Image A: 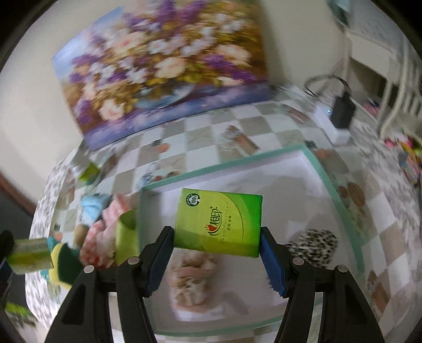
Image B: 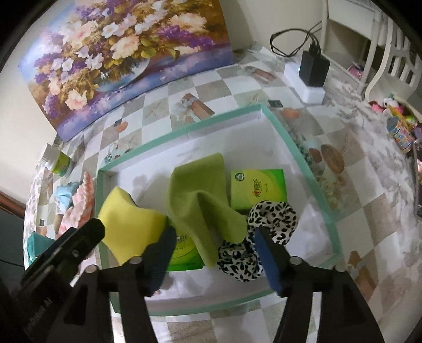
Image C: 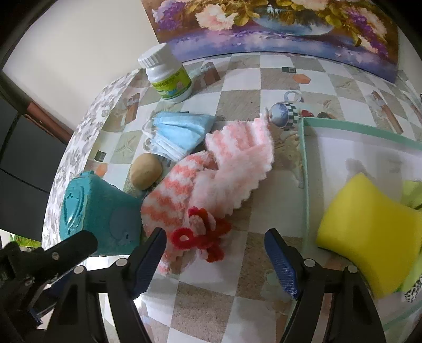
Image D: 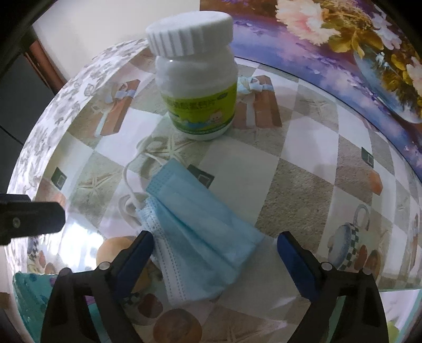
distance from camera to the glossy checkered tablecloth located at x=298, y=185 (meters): 0.127
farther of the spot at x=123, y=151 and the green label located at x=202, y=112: spot at x=123, y=151
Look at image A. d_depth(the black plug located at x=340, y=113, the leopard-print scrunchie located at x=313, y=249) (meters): 0.082
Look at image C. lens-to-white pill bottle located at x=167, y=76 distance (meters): 0.193
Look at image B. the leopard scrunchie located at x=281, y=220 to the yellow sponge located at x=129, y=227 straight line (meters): 0.152
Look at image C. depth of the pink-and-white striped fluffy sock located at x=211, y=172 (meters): 0.148
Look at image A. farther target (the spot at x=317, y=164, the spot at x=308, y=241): spot at x=317, y=164
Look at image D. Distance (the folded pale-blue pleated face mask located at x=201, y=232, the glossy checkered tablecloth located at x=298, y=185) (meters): 0.091
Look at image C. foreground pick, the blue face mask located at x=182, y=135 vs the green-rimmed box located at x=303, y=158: green-rimmed box
